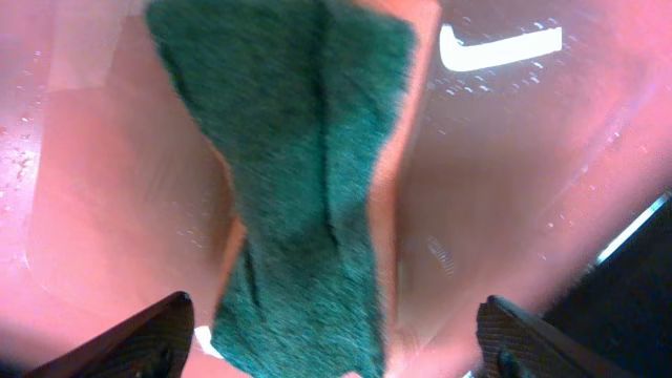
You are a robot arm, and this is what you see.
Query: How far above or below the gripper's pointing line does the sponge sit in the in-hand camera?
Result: Shift 65 mm up to line up.
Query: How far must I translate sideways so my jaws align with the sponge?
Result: 8 mm left to line up with the sponge.
